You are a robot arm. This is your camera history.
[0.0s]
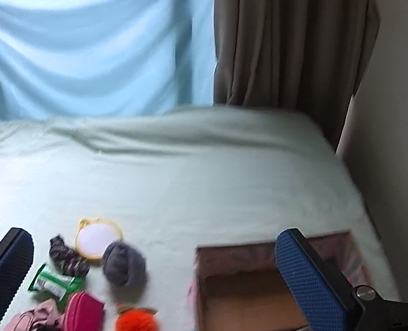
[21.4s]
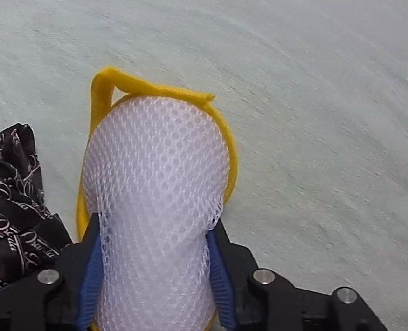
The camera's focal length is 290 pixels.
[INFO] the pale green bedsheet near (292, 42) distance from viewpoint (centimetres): 15.4
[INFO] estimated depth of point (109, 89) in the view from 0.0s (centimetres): 113.4
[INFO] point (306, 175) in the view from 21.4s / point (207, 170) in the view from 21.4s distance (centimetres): 5.7
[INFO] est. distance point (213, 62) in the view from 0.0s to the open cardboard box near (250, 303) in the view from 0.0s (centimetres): 84.2
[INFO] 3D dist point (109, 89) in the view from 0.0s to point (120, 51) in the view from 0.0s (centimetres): 18.1
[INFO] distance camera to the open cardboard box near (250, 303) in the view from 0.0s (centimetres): 49.1
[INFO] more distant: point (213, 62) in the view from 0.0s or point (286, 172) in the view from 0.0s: point (213, 62) in the view from 0.0s
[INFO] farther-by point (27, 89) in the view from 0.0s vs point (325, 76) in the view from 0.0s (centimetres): 14.3
